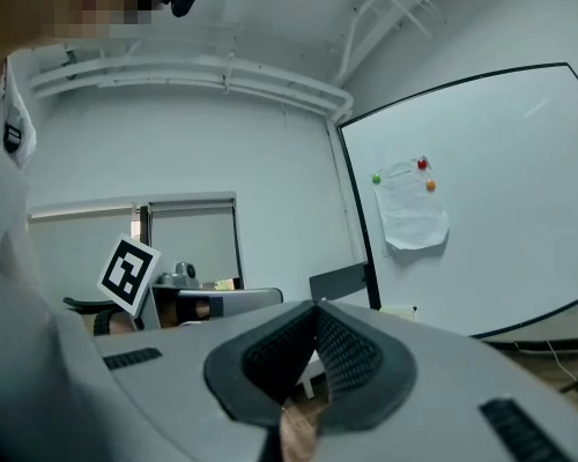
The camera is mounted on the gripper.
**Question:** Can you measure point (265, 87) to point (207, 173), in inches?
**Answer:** 43.3 in

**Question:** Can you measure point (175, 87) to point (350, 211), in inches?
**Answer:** 96.9 in

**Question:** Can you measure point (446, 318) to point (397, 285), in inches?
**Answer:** 7.8 in

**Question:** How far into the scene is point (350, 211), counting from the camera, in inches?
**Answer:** 74.9 in

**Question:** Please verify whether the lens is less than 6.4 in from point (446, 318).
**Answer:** no

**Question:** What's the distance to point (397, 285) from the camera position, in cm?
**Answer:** 50.6 cm

